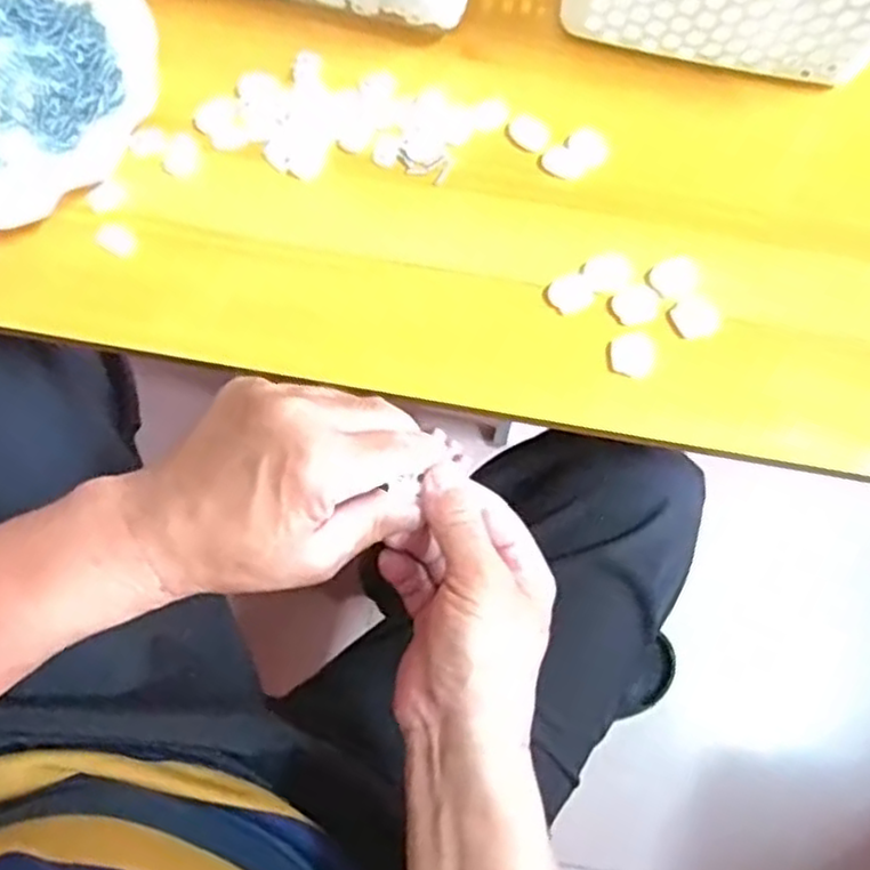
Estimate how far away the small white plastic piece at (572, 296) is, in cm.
41.5
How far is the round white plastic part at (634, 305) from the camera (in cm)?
41.8
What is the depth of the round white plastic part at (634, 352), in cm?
41.3
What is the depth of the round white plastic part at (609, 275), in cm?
42.1
